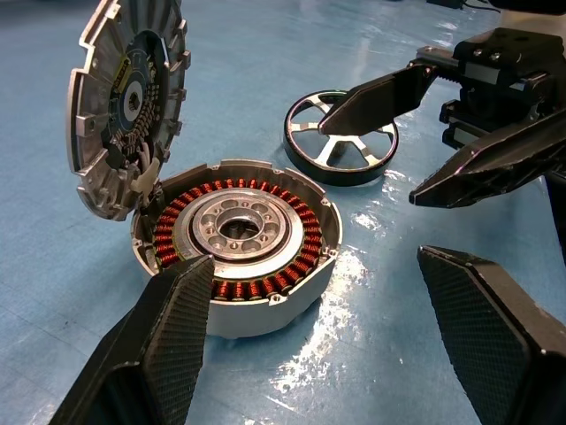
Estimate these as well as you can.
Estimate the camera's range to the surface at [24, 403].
12.2 cm
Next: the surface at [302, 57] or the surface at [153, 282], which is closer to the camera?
the surface at [153, 282]
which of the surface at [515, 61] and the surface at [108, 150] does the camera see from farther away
the surface at [515, 61]
